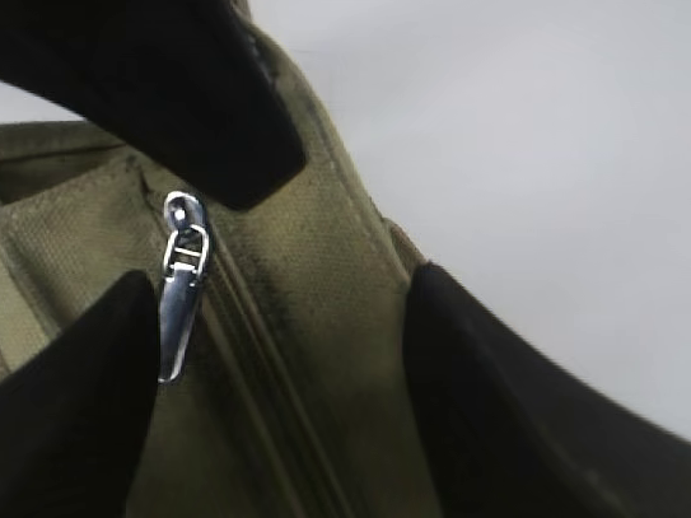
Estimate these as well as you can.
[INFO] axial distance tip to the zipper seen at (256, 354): 0.015 m.
